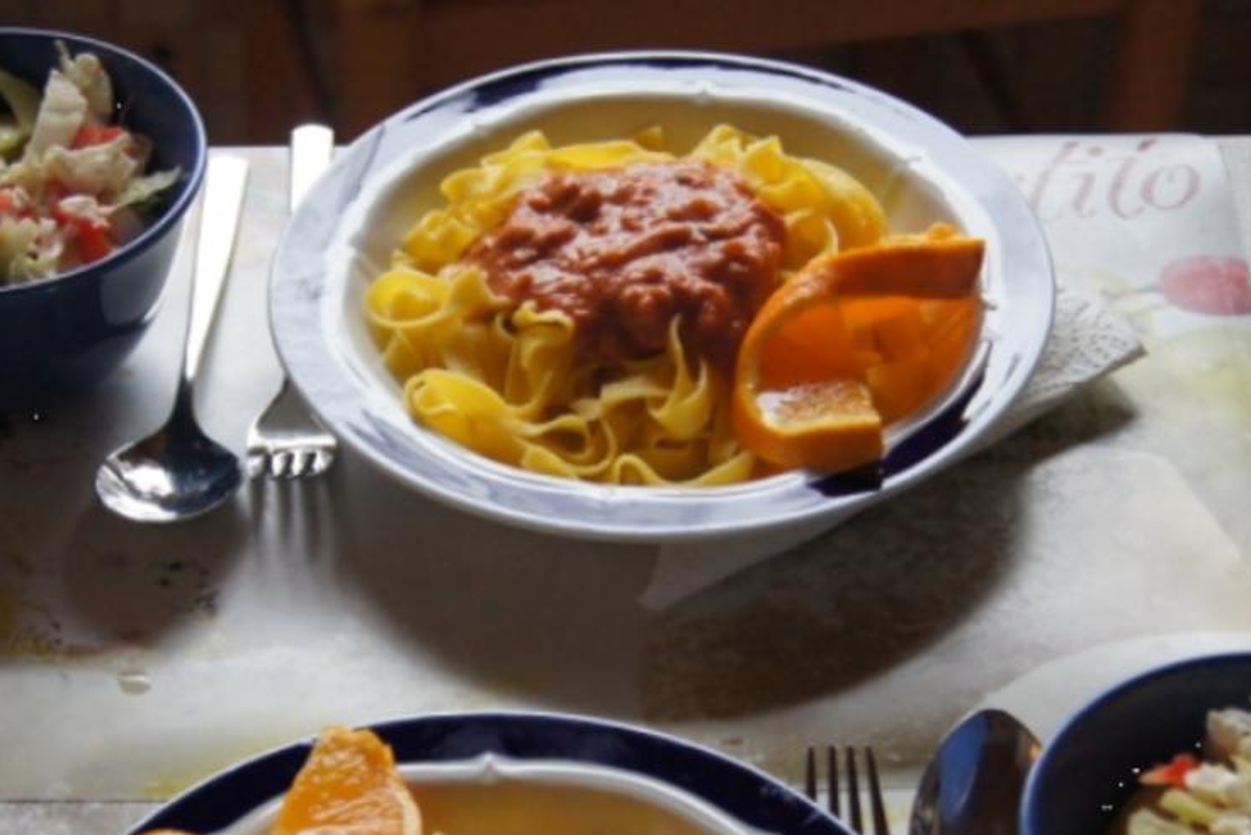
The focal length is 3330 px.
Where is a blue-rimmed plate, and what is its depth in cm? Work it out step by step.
Pixel: (685, 114)
Edge pixels: (271, 293), (1047, 255)
Apparent size = √((1047 − 271)² + (293 − 255)²) = 777 px
Actual size ≈ 23.2 cm
Depth = focal length × actual size ÷ apparent size = 3330 × 23.2 ÷ 777 = 99.4 cm
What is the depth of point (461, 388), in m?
0.937
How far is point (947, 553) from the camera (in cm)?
92.6
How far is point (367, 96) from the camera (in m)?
1.225
